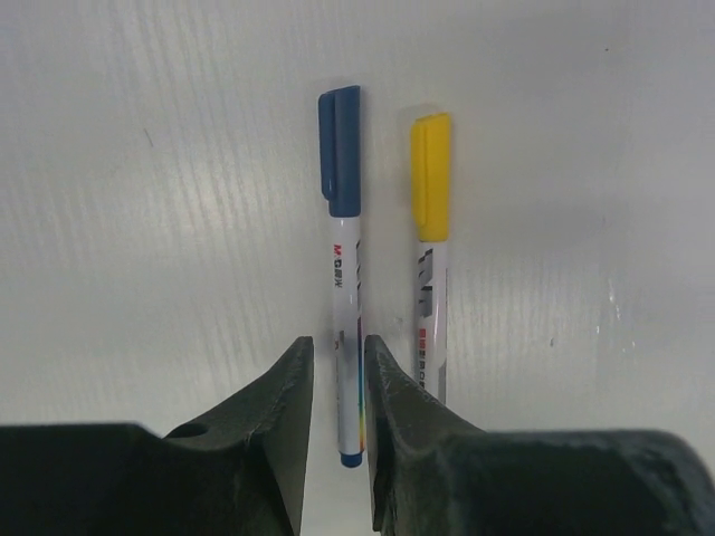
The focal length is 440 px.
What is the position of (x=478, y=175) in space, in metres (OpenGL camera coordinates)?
(0.040, 0.033, -0.150)

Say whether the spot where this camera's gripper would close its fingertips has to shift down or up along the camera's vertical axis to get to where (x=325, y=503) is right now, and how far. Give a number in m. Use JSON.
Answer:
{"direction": "down", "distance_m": 0.075}

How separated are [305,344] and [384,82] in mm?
88

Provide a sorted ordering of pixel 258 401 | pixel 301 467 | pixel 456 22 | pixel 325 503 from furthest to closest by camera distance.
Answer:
pixel 325 503 → pixel 456 22 → pixel 301 467 → pixel 258 401

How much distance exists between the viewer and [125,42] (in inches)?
5.38

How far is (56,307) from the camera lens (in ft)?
0.52

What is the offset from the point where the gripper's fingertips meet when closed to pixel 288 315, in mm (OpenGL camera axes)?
(-20, 9, -14)

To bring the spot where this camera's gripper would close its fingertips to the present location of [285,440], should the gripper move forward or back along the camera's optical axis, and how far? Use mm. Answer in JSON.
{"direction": "back", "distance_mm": 59}

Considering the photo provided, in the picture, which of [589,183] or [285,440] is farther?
[589,183]

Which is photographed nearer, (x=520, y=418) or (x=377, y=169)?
(x=377, y=169)

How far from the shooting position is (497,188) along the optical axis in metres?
0.15

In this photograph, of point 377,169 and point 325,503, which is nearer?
point 377,169

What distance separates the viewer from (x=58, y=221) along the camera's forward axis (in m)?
0.15

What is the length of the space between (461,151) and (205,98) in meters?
0.09

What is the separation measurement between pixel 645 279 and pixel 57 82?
8.52 inches

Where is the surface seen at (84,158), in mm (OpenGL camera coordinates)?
(-95, 39, -146)

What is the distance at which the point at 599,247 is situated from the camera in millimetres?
158

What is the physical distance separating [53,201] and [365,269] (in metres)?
0.11

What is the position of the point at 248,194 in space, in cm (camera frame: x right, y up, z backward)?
(-4.0, 2.7, -15.0)

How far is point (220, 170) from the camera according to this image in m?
0.15

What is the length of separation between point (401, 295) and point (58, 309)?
12.7 centimetres

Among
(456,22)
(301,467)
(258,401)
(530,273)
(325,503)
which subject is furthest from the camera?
(325,503)

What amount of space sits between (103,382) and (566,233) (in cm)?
18.5

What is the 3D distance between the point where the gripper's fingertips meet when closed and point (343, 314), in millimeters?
13

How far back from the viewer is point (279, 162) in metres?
0.15

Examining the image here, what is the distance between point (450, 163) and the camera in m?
0.15

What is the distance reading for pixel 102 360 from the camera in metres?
0.17
